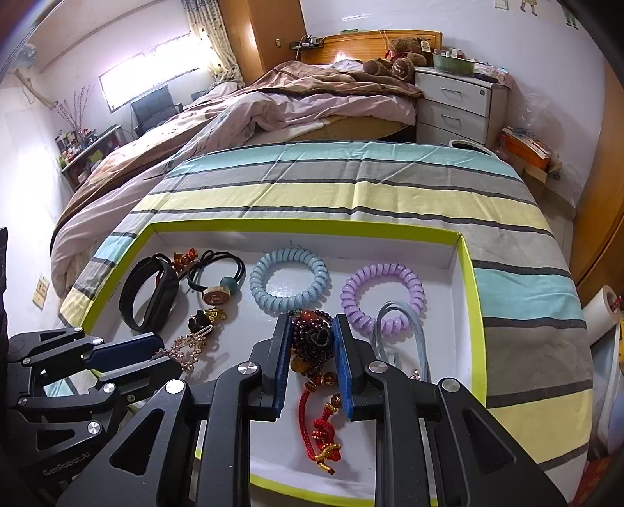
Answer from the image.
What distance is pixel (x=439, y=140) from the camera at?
Looks like 0.97 meters.
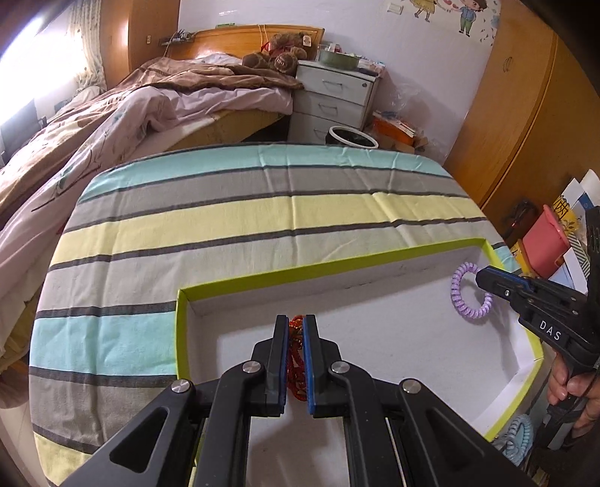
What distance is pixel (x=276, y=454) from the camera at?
Looks like 0.09 meters.
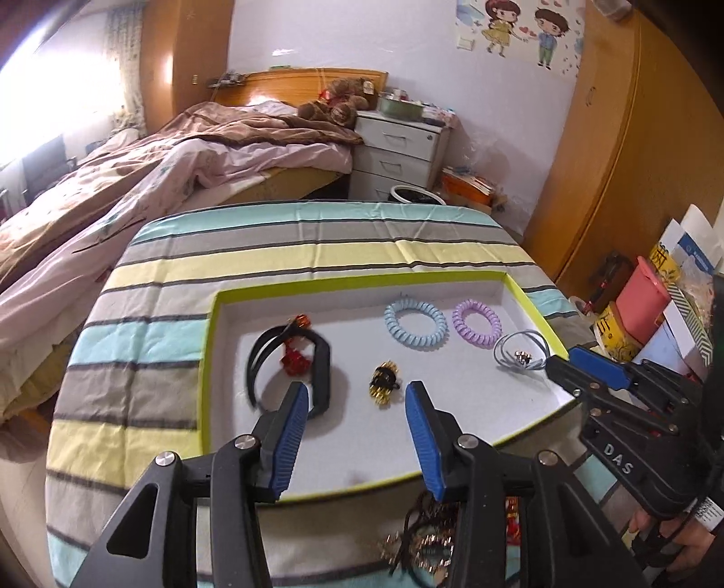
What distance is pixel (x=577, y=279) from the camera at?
Looks like 0.78 meters.
